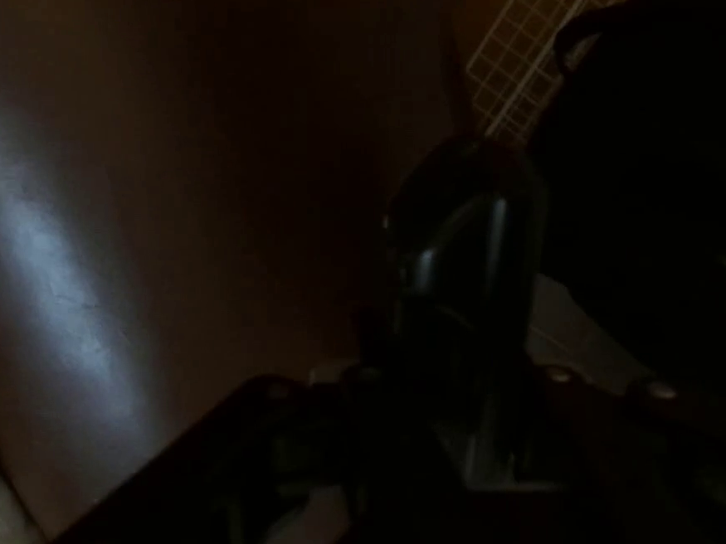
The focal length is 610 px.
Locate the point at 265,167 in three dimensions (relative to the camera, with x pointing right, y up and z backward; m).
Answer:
(-0.031, 0.033, -0.190)

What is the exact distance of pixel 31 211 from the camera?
0.643 feet

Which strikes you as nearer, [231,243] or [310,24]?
[310,24]

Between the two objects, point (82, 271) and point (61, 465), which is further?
point (61, 465)

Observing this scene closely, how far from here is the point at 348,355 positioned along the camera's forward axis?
0.722ft

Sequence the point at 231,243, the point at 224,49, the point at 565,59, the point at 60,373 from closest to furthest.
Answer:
the point at 224,49, the point at 231,243, the point at 60,373, the point at 565,59

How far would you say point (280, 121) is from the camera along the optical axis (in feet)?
0.606

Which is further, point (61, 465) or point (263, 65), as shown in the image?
point (61, 465)

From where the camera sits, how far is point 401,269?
13.4cm

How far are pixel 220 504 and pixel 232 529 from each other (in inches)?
0.42

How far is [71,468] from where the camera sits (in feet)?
0.820

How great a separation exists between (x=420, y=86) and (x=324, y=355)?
9.7 cm

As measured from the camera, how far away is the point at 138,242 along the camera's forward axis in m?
0.198

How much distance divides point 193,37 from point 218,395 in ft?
0.409

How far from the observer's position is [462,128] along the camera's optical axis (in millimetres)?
196

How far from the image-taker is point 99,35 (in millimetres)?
172

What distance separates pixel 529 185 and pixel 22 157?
0.157m

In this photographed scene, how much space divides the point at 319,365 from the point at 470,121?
9.7cm

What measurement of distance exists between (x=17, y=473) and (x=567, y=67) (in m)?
0.551

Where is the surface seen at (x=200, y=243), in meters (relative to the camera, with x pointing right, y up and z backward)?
(-0.054, 0.010, -0.199)

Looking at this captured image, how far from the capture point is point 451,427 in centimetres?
14.3

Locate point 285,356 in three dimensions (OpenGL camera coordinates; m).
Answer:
(-0.028, -0.030, -0.218)

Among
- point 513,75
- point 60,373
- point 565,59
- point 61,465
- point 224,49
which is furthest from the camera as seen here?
point 513,75
